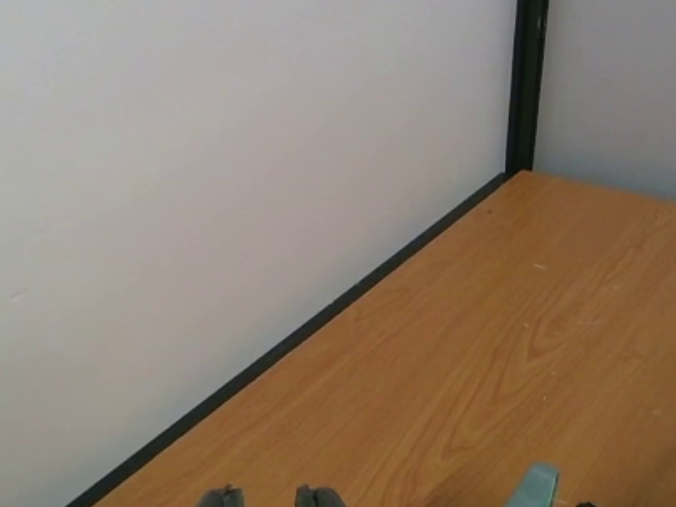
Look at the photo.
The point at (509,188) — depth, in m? 0.915m.
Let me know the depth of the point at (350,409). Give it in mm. 586mm.
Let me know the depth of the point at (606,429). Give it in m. 0.553m.
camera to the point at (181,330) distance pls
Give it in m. 0.570m.
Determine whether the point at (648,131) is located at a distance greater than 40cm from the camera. Yes.
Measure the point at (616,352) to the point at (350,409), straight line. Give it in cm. 25.1cm.
